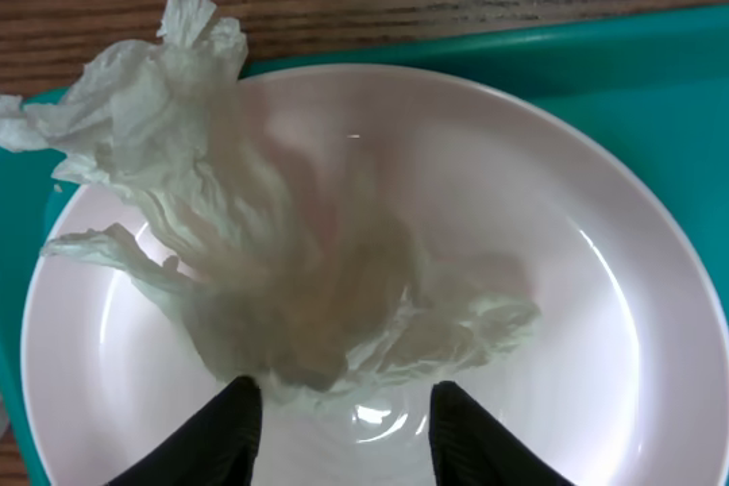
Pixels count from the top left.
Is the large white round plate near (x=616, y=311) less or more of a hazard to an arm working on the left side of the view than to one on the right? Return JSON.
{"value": "less"}

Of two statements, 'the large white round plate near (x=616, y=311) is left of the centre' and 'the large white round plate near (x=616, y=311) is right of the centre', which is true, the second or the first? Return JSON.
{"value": "the second"}

